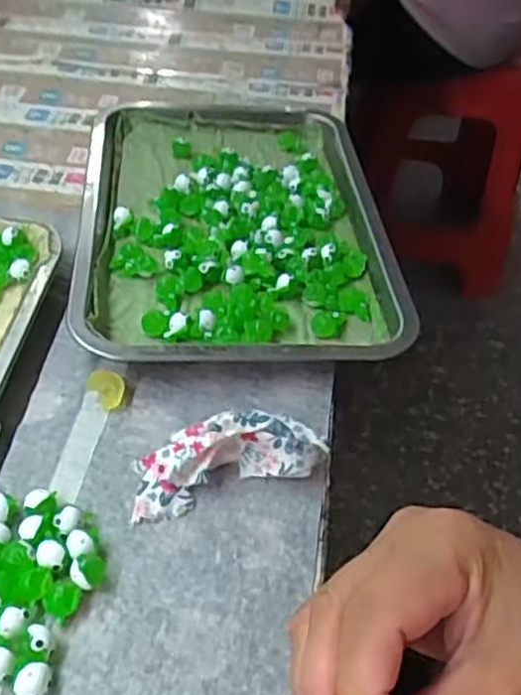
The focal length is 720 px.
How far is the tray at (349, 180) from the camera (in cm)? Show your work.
Edges: (66, 314), (419, 316)
Physical size ≈ 26.1 cm
Size in the image = √((419 - 66)² + (316 - 314)²) = 353 px
Distance = focal length · physical size / size in the image = 720 · 26.1 / 353 = 53.2 cm
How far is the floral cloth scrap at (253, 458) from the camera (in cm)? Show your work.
Edges: (131, 507), (329, 446)
Physical size ≈ 10.7 cm
Size in the image = √((329 - 131)² + (507 - 446)²) = 207 px
Distance = focal length · physical size / size in the image = 720 · 10.7 / 207 = 37.2 cm
